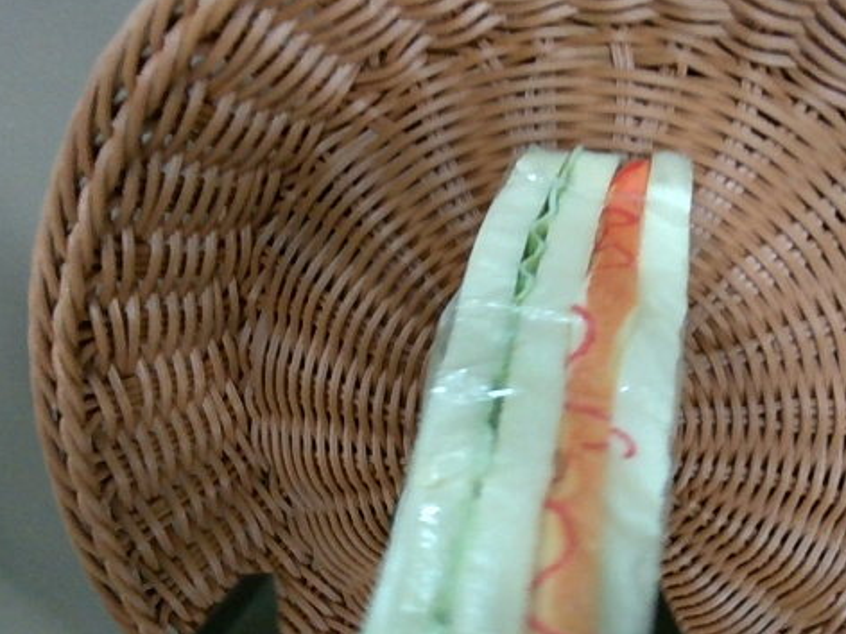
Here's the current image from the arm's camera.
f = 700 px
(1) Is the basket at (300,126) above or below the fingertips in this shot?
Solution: above
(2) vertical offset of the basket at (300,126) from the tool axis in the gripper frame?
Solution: 11.5 centimeters up
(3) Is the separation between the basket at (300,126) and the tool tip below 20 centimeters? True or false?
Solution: true
